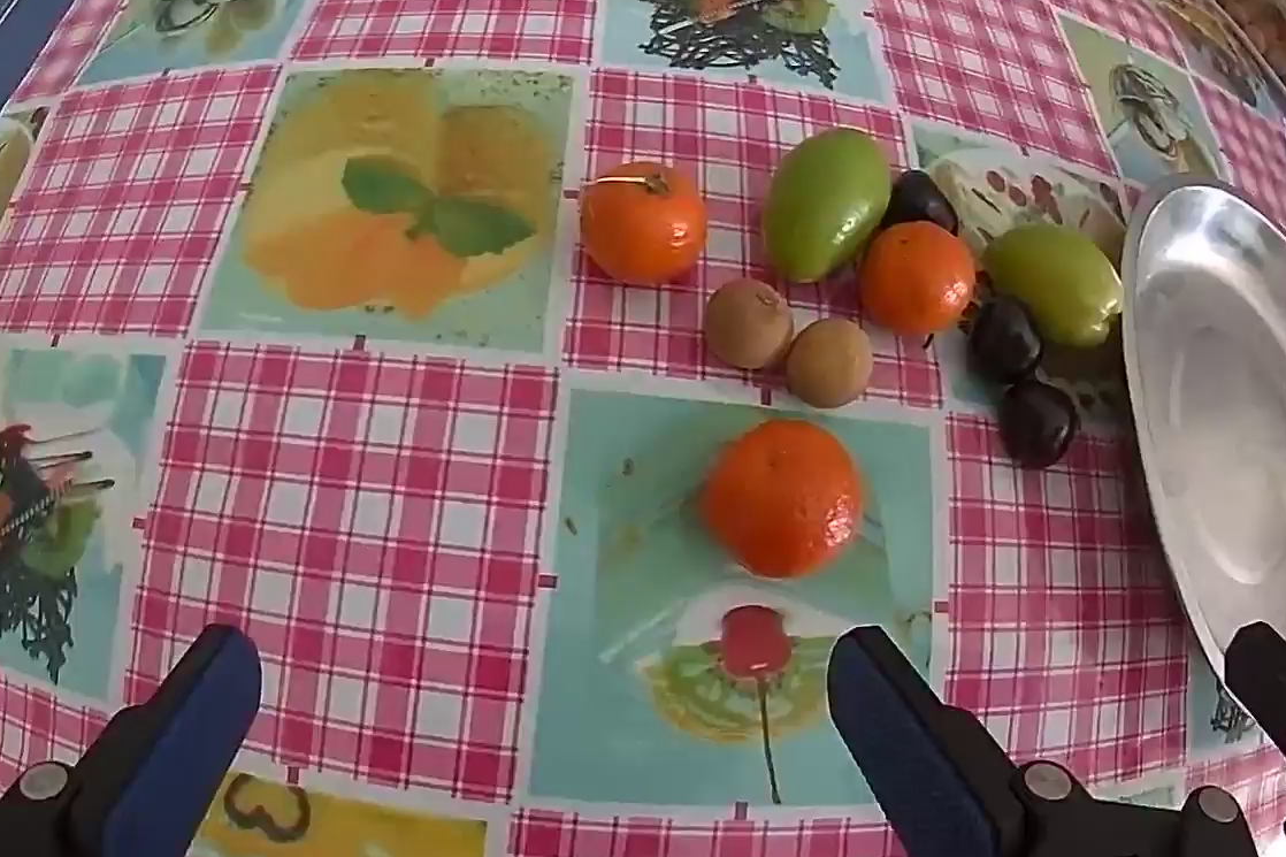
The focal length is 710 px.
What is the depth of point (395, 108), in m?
0.239
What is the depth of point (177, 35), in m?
0.262
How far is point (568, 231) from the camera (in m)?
0.222
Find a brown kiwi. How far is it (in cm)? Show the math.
Location: (744, 321)
Endpoints: (747, 278), (747, 369)
Size in the image = 369 - 278 = 91 px
Real size: about 2.6 cm
Depth = focal length * real size / size in the image = 710 * 2.6 / 91 = 20.3 cm
